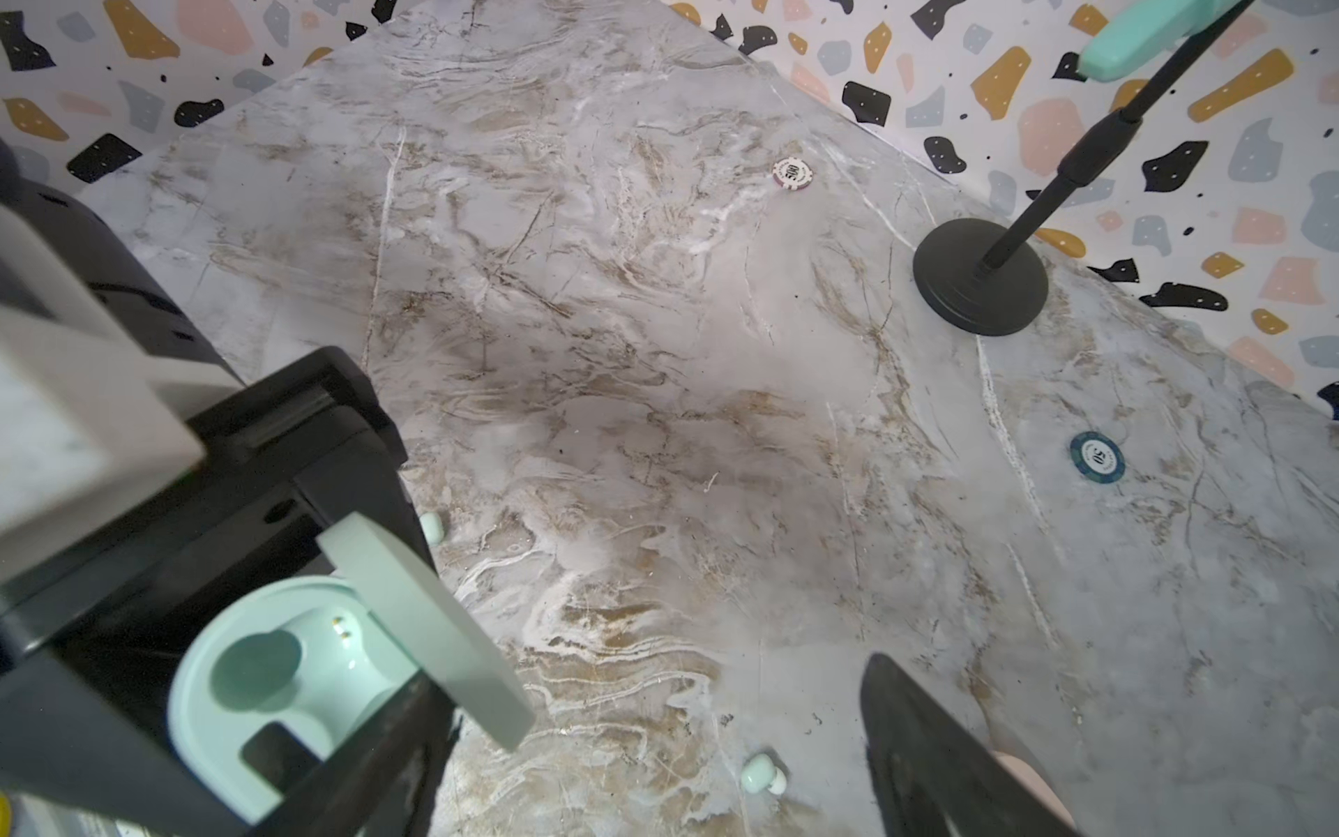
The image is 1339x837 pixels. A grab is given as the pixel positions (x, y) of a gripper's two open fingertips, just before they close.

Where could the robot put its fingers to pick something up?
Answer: [[761, 814], [766, 732]]

